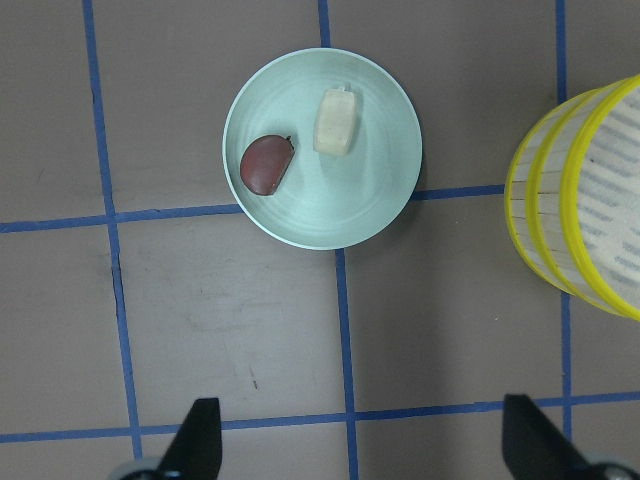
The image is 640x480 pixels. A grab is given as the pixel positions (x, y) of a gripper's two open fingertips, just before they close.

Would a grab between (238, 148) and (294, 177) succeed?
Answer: Yes

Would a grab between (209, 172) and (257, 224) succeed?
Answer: No

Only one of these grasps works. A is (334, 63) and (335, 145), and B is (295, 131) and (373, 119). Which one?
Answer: B

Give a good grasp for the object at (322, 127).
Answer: [[305, 120], [363, 130]]

